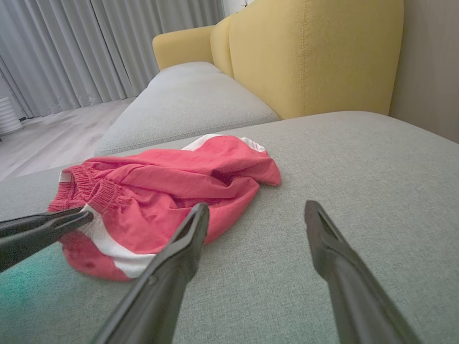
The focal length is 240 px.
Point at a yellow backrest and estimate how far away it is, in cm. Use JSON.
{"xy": [311, 49], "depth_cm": 57.6}
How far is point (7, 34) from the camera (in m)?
2.700
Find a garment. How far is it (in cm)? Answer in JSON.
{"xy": [139, 190], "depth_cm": 25.3}
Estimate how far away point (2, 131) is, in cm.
249.2
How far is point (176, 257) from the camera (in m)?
0.080
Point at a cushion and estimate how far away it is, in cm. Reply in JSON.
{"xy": [194, 103], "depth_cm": 78.1}
